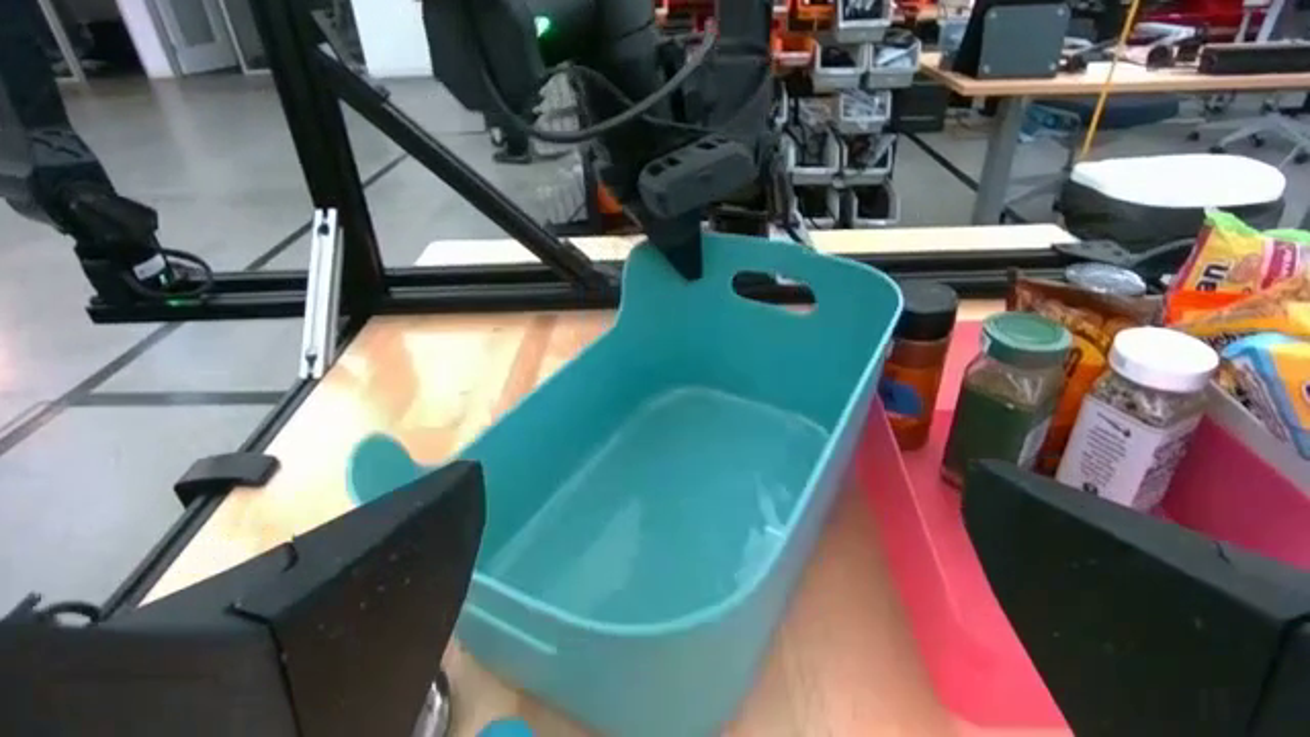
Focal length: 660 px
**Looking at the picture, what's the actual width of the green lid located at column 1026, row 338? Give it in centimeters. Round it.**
4 centimeters

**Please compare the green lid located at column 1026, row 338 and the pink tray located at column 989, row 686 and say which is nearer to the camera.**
The pink tray

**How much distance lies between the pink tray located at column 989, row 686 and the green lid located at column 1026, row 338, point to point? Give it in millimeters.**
180 millimeters

